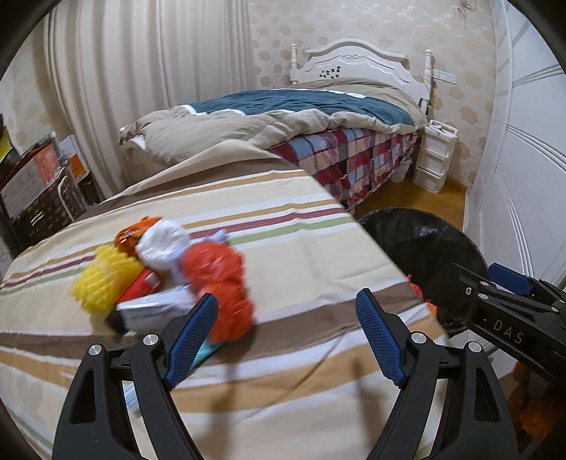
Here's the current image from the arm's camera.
Looking through the camera, the surface at (x=312, y=93) is about 134 centimetres away.
The distance from the camera to the surface at (x=402, y=250) is 38 centimetres.
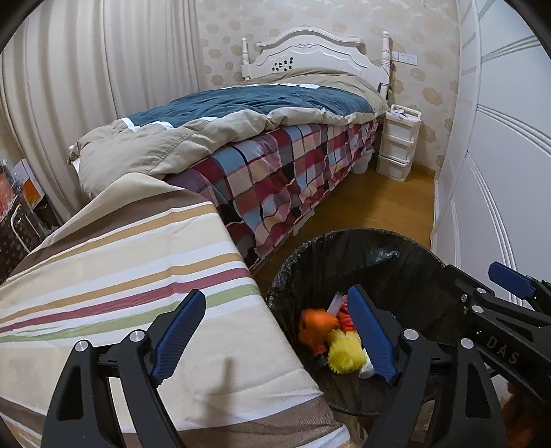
Looking through the camera, the surface at (x=410, y=96) is about 136 centimetres away.
The distance from the camera to the surface at (x=224, y=410) is 10 centimetres.
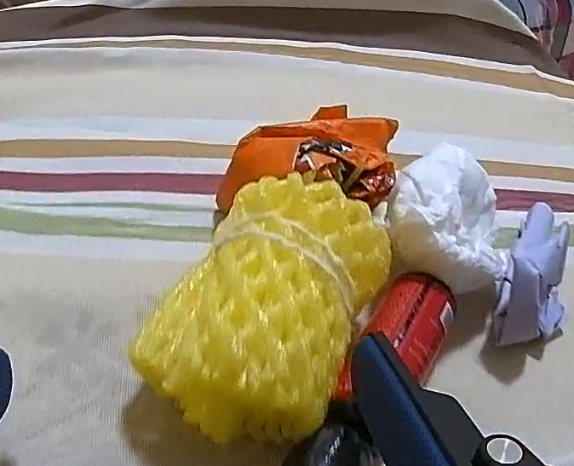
Looking through the camera, the surface at (x=398, y=145) is about 23 centimetres away.
The distance from the camera to the surface at (x=272, y=455) is 13 centimetres.
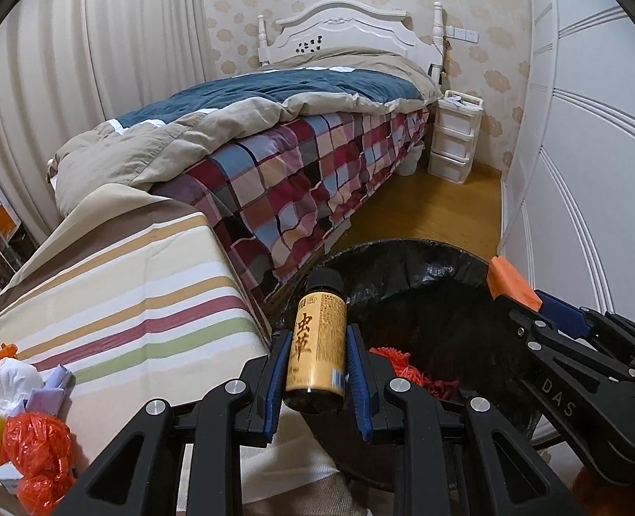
Looking through the camera, the surface at (x=365, y=54) is about 135 centimetres away.
The distance from the camera to the surface at (x=283, y=259) is 62 centimetres.
